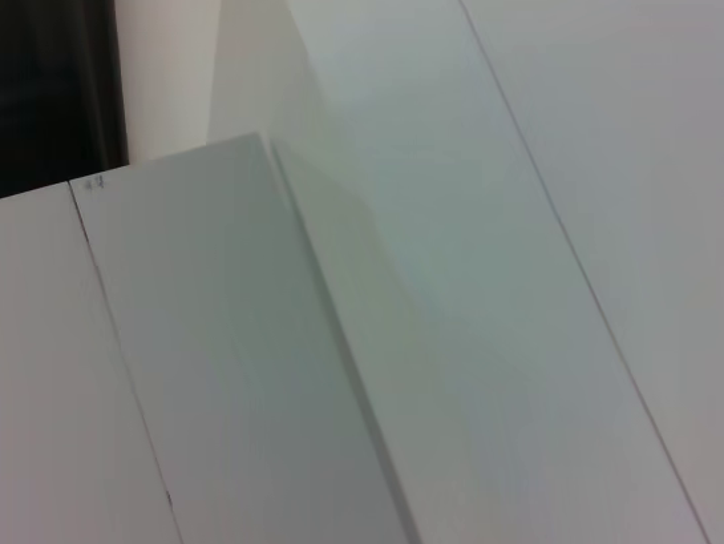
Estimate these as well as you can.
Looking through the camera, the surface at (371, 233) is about 1.25 metres away.
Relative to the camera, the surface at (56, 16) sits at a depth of 3.56 metres.
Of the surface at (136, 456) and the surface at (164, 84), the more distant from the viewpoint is the surface at (164, 84).
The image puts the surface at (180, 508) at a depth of 1.42 metres.
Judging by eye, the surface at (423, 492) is 1.33 metres from the camera.
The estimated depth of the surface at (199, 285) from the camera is 1.53 metres.
